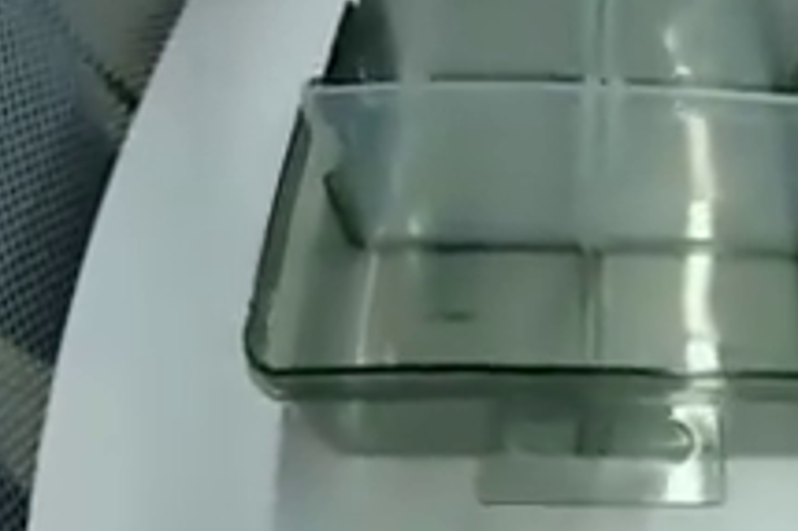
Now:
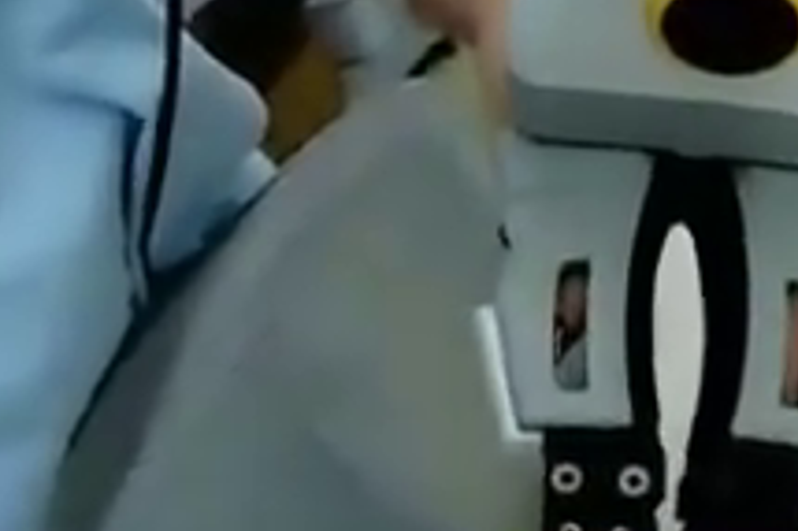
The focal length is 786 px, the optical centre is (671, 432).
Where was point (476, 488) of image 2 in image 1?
out of view
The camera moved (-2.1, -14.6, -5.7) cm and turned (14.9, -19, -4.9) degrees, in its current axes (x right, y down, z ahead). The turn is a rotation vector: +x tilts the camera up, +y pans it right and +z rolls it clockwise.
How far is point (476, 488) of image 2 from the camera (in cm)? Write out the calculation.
Same point in image 1: out of view, so can't triangulate
Depth by eye ≈ 32.7 cm
